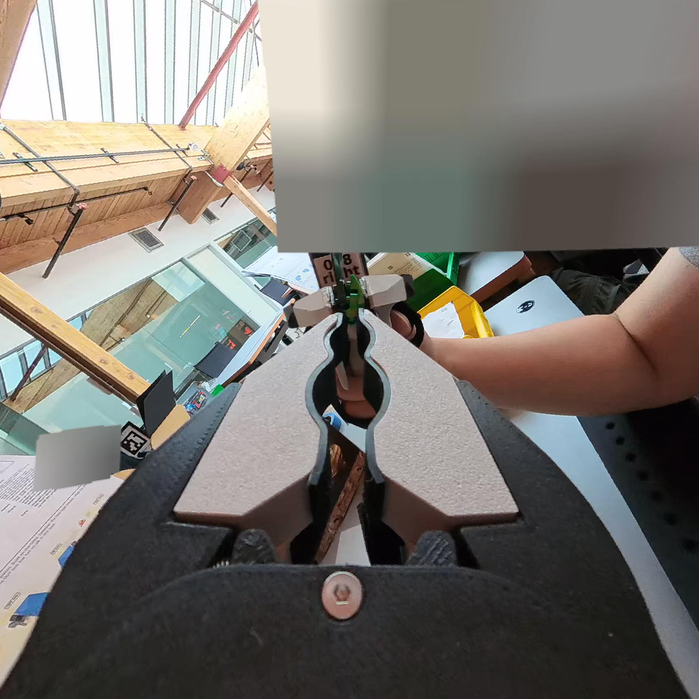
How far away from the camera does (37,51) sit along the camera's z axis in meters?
3.860

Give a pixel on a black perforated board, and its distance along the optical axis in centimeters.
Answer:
[687, 519], 28.0 centimeters

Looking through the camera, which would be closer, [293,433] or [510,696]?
[510,696]

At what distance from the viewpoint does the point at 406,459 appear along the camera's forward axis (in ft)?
0.244

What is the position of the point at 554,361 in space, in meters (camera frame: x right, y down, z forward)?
(0.172, 0.010, 0.297)

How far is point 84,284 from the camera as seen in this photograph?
481.0cm

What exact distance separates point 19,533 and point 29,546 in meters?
0.024

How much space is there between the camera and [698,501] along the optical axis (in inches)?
11.14

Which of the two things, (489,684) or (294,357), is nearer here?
(489,684)

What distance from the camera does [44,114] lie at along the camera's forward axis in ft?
13.724

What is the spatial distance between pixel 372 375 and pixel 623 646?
7.0 centimetres

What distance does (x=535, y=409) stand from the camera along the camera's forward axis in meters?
0.313

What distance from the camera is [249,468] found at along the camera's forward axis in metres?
0.073

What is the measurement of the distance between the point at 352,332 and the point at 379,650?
14.9cm

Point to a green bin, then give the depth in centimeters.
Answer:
(434, 273), 86.5 centimeters

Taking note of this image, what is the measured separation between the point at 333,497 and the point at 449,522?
2.045 feet

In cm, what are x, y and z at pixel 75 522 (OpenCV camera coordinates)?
(-38.2, 24.1, 50.4)

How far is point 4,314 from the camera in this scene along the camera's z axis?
2832 mm

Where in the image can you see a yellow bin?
(462, 312)

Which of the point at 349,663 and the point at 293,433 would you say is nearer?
the point at 349,663

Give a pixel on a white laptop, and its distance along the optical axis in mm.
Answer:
(531, 312), 653 mm
